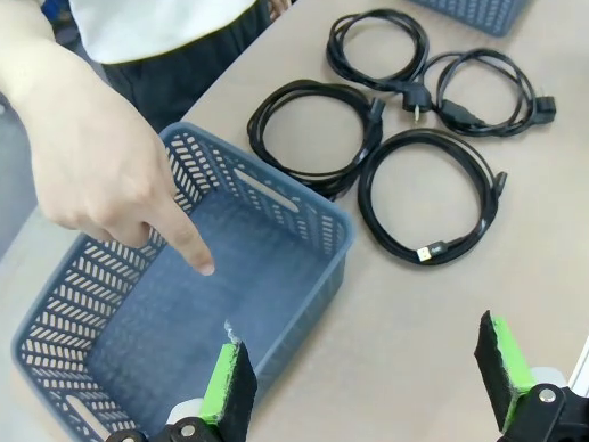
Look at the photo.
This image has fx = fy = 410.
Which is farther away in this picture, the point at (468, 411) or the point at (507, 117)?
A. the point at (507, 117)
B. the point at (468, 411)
A.
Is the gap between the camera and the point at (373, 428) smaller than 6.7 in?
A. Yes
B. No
B.
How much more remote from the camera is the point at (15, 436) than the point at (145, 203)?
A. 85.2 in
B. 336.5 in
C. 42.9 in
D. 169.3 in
C.
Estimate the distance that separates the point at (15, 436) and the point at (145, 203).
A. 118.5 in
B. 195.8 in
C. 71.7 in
C.
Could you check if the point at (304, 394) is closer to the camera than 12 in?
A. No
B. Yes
A.
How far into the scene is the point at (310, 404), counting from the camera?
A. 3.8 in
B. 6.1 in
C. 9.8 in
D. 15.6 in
D.
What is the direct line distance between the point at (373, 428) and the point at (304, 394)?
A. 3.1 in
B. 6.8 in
A.
